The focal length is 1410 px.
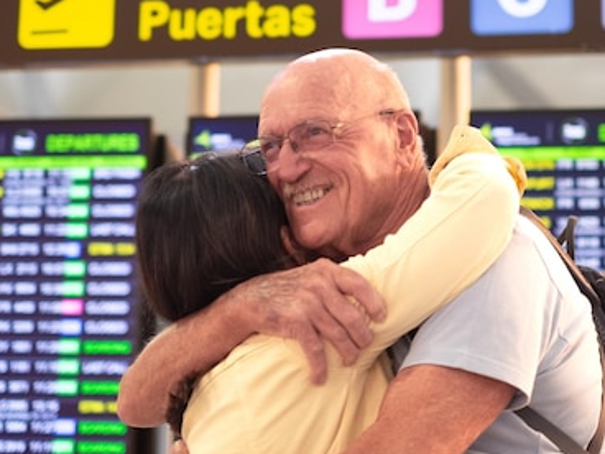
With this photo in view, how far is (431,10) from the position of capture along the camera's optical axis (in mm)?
4379

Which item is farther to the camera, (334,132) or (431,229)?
(334,132)

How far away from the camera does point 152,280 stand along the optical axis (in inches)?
87.4

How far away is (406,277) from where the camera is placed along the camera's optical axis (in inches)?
79.2

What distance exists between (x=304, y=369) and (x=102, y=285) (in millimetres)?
2804

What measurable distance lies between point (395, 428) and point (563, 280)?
1.32ft

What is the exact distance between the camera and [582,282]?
2.30m

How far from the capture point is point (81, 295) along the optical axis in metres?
4.74

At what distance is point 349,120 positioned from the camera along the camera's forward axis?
8.04ft

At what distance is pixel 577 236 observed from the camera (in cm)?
452

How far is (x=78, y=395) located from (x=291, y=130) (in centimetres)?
246

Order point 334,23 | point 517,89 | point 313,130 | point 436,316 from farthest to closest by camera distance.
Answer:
1. point 517,89
2. point 334,23
3. point 313,130
4. point 436,316

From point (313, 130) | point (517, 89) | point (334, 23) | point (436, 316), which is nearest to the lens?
point (436, 316)

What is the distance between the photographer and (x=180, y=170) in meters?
2.25

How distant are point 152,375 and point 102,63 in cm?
246

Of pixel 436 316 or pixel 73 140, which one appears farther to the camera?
pixel 73 140

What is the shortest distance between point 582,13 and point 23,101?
12.9 ft

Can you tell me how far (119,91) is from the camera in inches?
297

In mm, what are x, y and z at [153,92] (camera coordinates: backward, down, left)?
(-7509, -713, 791)

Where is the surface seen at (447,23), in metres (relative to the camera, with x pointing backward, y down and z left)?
(-4.36, -0.63, -0.45)

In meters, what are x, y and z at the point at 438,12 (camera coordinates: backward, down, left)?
(-4.37, -0.66, -0.42)

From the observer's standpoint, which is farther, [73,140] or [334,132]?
[73,140]

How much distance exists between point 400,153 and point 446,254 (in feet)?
1.66
